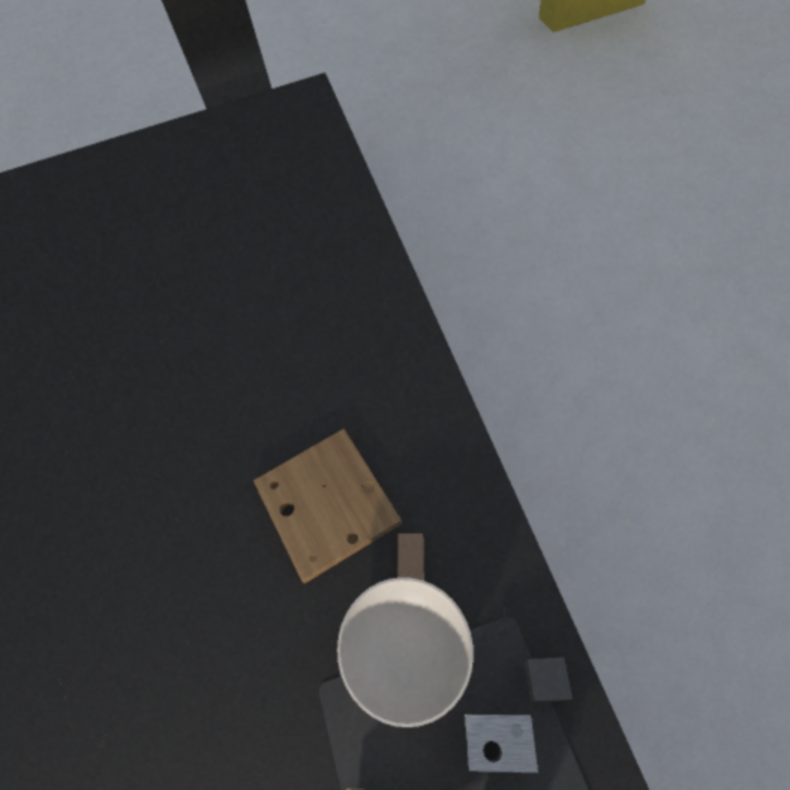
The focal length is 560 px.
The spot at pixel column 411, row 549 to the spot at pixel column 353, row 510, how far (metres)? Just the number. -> 0.096
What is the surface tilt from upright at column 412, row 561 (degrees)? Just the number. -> 90
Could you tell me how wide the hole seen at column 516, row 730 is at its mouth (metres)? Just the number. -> 0.012
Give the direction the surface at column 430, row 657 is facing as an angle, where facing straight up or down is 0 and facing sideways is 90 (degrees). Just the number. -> 4
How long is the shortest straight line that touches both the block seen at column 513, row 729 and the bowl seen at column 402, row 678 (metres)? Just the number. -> 0.014
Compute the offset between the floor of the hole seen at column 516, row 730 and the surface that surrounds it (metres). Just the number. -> 0.007
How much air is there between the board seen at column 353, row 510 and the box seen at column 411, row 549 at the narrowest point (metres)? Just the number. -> 0.012
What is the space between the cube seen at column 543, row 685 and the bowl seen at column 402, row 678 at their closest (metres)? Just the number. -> 0.062
